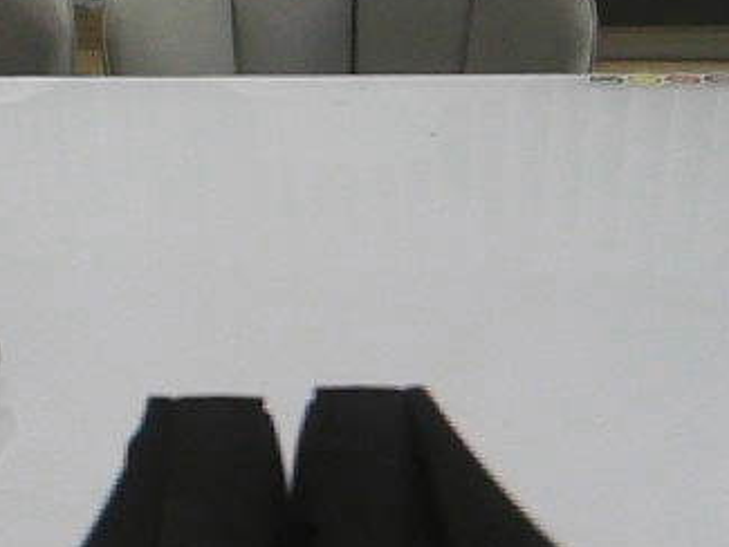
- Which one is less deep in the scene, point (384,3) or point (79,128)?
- point (79,128)
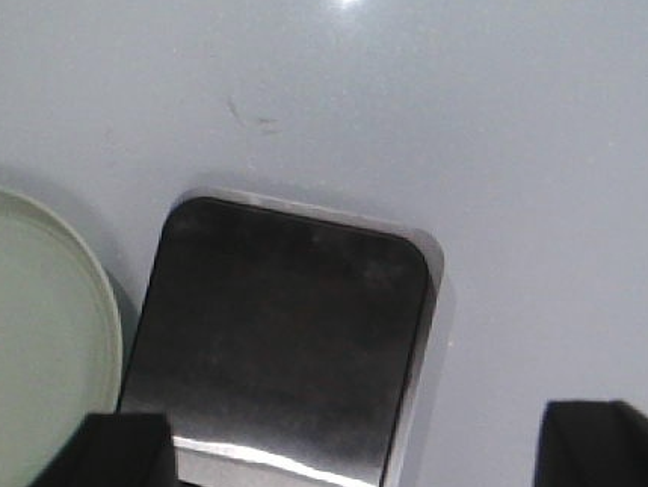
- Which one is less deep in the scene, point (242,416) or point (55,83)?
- point (242,416)
